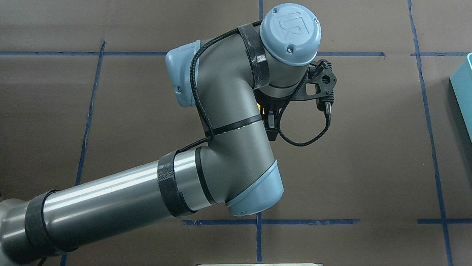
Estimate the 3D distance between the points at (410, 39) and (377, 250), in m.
0.518
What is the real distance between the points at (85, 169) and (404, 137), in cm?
72.7
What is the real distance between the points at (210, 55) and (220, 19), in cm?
53.7
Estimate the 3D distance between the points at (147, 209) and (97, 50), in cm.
61.1
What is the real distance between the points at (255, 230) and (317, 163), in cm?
19.7
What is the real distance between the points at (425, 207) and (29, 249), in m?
0.717
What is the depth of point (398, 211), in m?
0.766
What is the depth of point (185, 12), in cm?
93.9
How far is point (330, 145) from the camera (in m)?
0.818
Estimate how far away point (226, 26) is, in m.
0.930
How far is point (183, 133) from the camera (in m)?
0.826
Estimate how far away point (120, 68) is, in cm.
88.5
